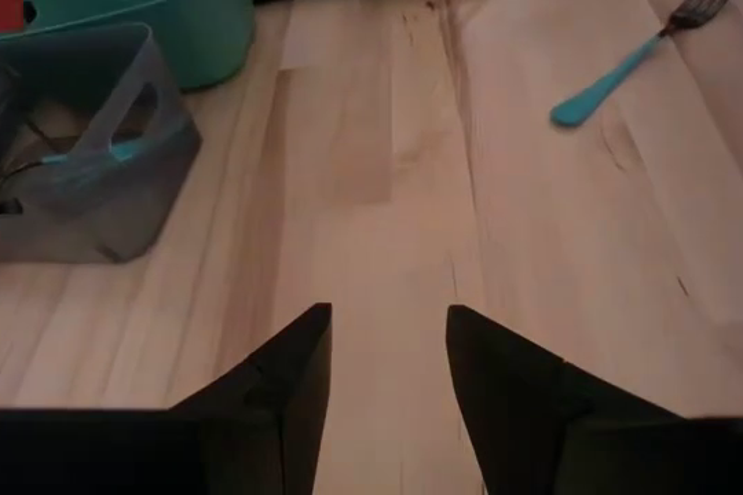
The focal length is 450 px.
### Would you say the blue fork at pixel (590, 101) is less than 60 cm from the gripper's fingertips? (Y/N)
Y

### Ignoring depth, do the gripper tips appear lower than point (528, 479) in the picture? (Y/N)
N

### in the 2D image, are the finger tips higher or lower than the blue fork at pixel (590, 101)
lower

